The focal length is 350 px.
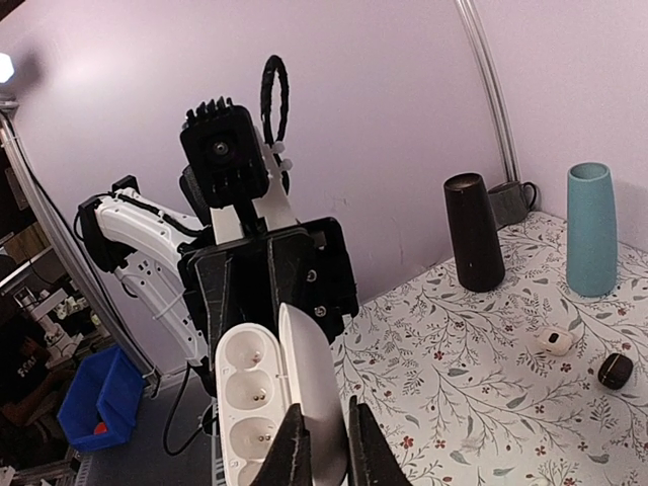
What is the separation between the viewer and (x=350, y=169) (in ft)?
2.32

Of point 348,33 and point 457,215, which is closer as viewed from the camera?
point 457,215

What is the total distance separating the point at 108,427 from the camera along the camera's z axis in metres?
0.52

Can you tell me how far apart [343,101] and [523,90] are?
408mm

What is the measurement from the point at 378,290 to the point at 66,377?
3.999 feet

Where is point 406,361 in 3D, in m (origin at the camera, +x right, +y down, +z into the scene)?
(0.134, 0.199, 0.538)

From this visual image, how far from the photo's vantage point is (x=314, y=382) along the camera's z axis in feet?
0.31

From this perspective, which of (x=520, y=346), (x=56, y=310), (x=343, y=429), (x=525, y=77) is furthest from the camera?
(x=56, y=310)

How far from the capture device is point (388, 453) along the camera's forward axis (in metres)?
0.07

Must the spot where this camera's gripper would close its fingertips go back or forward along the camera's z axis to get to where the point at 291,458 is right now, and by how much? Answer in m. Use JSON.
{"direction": "back", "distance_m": 0.028}

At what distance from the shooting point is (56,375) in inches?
39.39

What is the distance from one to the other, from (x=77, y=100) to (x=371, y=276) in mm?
748

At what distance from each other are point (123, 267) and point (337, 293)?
371 millimetres

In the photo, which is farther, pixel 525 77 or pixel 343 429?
pixel 525 77

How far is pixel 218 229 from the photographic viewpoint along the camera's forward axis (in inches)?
7.95

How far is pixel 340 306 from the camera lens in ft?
0.67

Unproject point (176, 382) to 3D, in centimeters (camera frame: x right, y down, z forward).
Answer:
(-34.4, 32.6, 70.5)

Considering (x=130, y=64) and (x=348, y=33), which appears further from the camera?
(x=348, y=33)

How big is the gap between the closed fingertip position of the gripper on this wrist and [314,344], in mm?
25

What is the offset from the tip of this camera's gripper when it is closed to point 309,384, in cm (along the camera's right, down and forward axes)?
(-0.6, -1.1, 0.0)

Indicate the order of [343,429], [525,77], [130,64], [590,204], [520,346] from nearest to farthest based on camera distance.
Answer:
[343,429]
[590,204]
[520,346]
[130,64]
[525,77]

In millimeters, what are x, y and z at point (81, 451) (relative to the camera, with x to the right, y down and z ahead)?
(-547, 470, 540)

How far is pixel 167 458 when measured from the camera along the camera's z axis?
1.646ft

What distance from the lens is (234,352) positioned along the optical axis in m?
0.11

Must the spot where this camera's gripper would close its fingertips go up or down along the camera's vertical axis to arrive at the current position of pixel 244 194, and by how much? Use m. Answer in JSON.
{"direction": "up", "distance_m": 0.076}

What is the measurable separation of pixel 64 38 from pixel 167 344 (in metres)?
0.71

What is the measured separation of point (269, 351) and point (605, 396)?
1.528ft
